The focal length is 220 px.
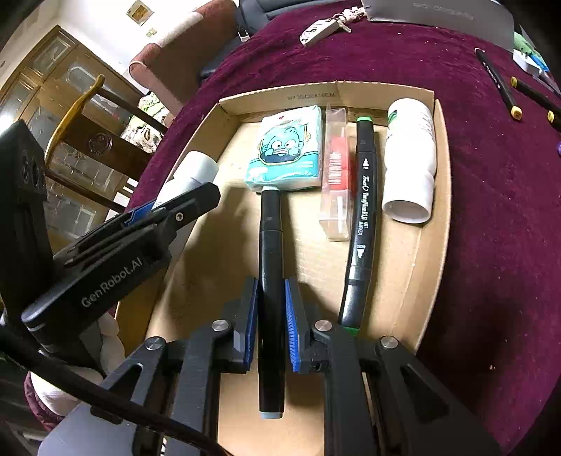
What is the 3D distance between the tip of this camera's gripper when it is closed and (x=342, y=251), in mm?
48

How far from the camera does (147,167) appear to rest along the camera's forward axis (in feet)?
0.930

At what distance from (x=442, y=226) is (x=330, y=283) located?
70mm

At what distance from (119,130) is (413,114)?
3261mm

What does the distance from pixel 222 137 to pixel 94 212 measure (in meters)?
2.926

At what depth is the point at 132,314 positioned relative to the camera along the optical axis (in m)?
0.164

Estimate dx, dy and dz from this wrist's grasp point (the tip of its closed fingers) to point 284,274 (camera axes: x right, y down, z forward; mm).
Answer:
(8, -9, 4)

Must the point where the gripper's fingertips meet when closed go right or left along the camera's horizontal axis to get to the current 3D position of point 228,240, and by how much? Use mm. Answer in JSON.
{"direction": "left", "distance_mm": 33}

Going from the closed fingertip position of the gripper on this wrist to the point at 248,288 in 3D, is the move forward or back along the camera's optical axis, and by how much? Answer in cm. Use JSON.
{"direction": "back", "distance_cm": 2.4}

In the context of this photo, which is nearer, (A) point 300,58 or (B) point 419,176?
(B) point 419,176

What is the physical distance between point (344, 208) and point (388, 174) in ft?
0.104

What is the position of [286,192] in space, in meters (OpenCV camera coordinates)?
(0.012, -0.027, 0.153)

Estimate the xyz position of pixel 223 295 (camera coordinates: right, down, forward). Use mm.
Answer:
(-33, 47, 148)

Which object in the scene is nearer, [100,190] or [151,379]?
[151,379]

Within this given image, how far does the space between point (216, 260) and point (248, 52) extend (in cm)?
35.8

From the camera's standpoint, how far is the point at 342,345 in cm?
6.5

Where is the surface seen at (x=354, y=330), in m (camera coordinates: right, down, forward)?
(0.042, 0.050, 0.094)

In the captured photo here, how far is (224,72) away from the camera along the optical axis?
0.285 m

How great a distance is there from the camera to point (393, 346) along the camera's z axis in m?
0.061

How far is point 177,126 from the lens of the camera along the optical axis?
28.3 cm

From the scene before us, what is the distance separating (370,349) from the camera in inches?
2.60

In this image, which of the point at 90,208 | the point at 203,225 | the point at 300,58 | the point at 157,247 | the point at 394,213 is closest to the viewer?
the point at 157,247

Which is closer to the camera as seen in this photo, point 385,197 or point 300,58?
point 385,197

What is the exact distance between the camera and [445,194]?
0.076 metres

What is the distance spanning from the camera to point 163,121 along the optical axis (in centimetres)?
129.2

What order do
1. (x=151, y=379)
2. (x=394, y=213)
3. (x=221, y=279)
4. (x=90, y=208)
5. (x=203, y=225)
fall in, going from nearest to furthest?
(x=151, y=379) → (x=394, y=213) → (x=221, y=279) → (x=203, y=225) → (x=90, y=208)

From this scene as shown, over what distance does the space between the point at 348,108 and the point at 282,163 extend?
0.070m
